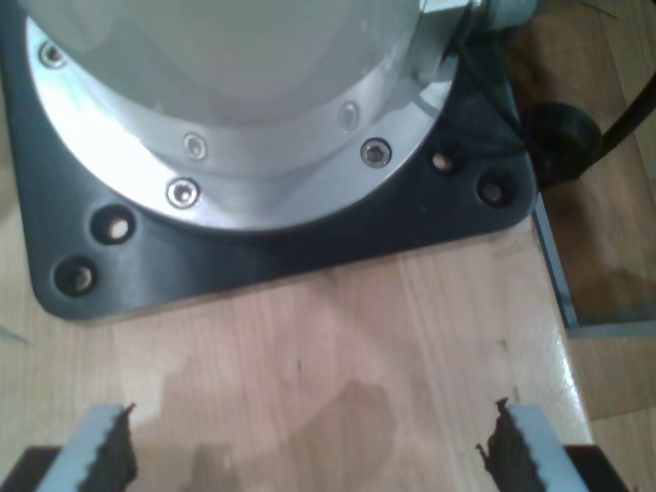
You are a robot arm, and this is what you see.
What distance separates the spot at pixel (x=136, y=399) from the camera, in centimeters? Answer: 18.4
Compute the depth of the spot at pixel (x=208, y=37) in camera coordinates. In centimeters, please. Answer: 7.8
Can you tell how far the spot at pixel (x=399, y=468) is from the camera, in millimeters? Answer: 185
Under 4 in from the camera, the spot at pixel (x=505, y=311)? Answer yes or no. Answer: no
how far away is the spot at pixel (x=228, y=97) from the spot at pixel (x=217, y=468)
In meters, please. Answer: 0.123
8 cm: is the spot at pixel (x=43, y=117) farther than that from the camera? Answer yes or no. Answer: yes
